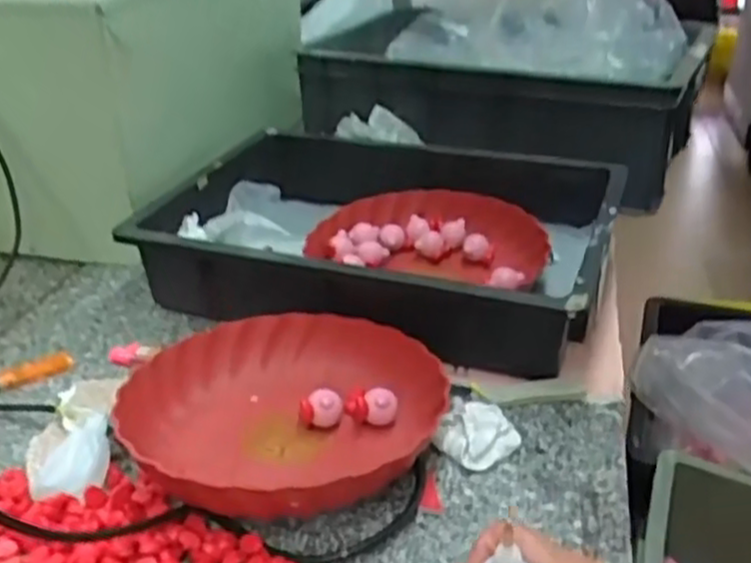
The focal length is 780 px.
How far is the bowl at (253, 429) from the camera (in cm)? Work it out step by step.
Edge pixels: (111, 423), (448, 400)
Real size ≈ 25.9 cm
Size in the image = √((448 - 111)² + (423 - 400)²) = 338 px
Distance = focal length × real size / size in the image = 780 × 25.9 / 338 = 59.8 cm
